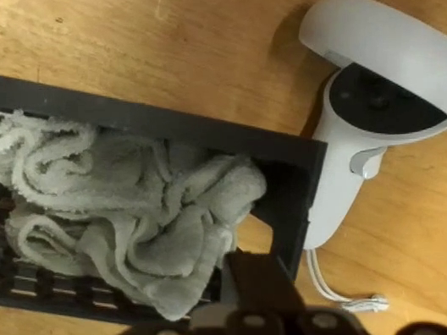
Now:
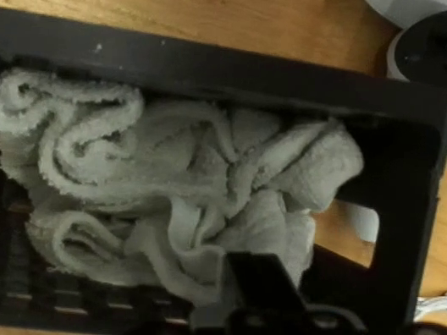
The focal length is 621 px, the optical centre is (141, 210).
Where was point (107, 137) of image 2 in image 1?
[66, 158]
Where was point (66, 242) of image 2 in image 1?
[30, 239]
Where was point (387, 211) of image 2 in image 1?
[278, 230]
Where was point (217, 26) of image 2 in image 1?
[180, 60]
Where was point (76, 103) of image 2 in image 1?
[40, 131]
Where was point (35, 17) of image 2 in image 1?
out of view
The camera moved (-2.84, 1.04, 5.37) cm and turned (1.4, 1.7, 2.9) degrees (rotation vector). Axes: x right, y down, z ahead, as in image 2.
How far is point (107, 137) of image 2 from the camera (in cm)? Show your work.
Match in image 1: (66, 158)
Lens distortion: small
Without the rotation = (66, 158) rotated by (-1.4, -1.7, -2.9) degrees = (45, 177)
Shift in x = 45 - 107 = -62 px
Pixels from centre = 45 - 141 = -96 px
Depth = (focal length * move right - pixels from centre * move ahead) / shift = (621 * (-2.84) - (-96) * 5.37) / (-62) = (-1763.64 - (-515.52)) / (-62) = -1248.12 / (-62) = 20.1 cm
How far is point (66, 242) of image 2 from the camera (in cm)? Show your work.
Match in image 1: (30, 239)
Lens distortion: small
Without the rotation = (30, 239) rotated by (-1.4, -1.7, -2.9) degrees = (13, 261)
Shift in x = 13 - 66 = -53 px
Pixels from centre = 13 - 141 = -128 px
Depth = (focal length * move right - pixels from centre * move ahead) / shift = (621 * (-2.84) - (-128) * 5.37) / (-53) = (-1763.64 - (-687.36)) / (-53) = -1076.28 / (-53) = 20.3 cm
